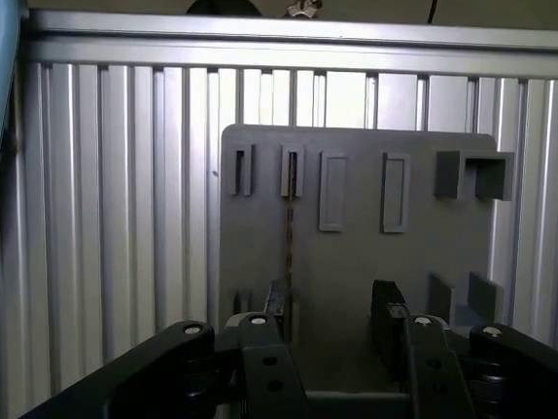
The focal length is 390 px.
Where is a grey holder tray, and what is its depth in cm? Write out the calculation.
Pixel: (394, 205)
Edge pixels: (220, 255), (487, 265)
Size in pixels = √((487 - 220)² + (265 - 255)²) = 267 px
True size ≈ 20.6 cm
Distance = focal length × true size / size in pixels = 390 × 20.6 / 267 = 30.1 cm
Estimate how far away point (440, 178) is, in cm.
28.0
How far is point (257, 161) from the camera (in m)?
0.279
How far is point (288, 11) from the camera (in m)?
0.723
